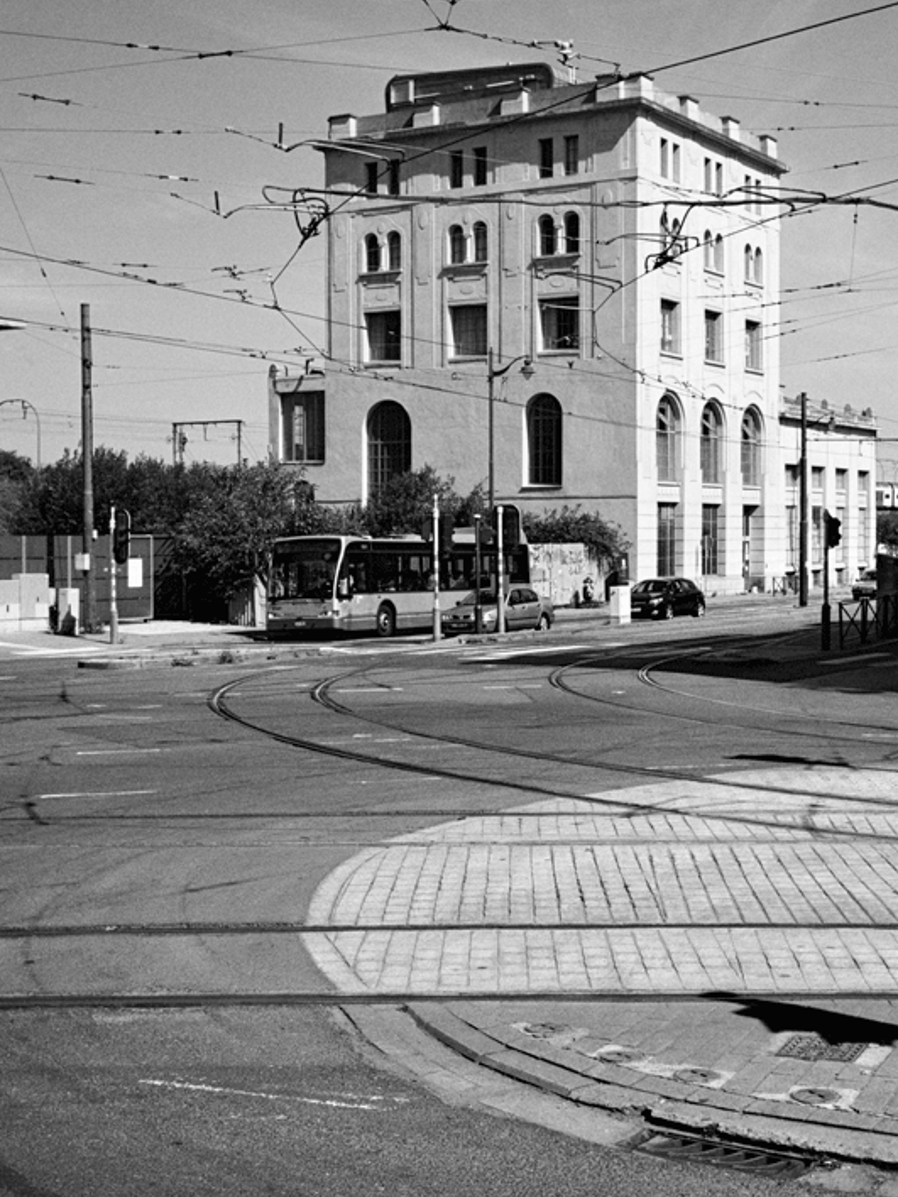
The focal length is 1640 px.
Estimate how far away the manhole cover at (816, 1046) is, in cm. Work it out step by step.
Edge pixels: (783, 1042), (861, 1056)
Real size ~ 31.4 cm
Size in the image = sqrt((861 - 783)**2 + (1056 - 1042)**2) = 79 px
Depth = focal length * real size / size in the image = 1640 * 31.4 / 79 = 651.8 cm
